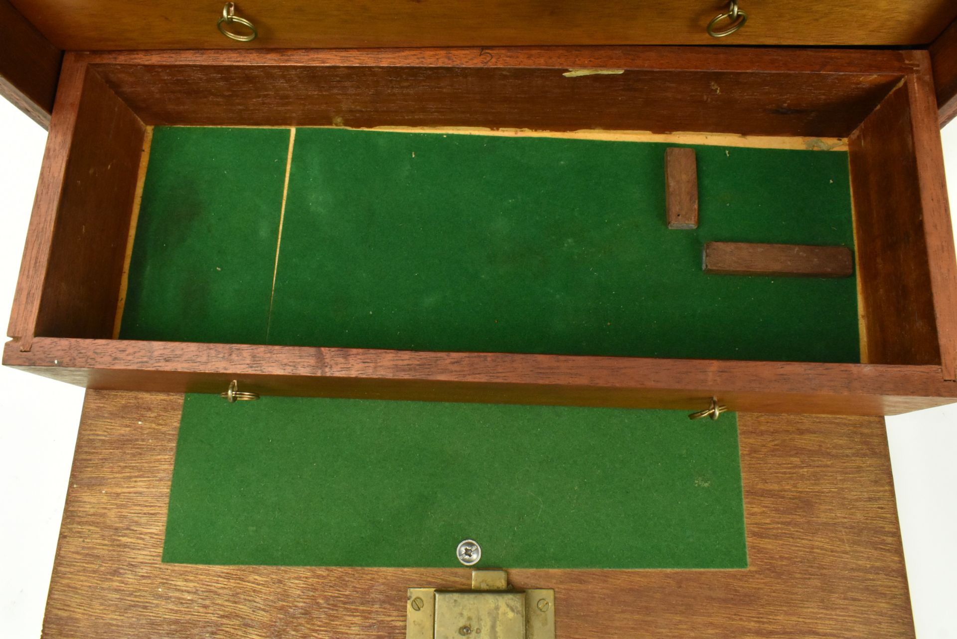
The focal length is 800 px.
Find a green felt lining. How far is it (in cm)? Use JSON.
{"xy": [482, 248], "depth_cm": 40.8}
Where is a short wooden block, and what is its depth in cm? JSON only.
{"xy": [778, 261], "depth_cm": 39.6}
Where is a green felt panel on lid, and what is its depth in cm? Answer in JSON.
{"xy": [454, 486], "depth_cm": 39.7}
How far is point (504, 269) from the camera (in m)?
0.406
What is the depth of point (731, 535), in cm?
39.4
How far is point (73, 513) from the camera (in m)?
0.393
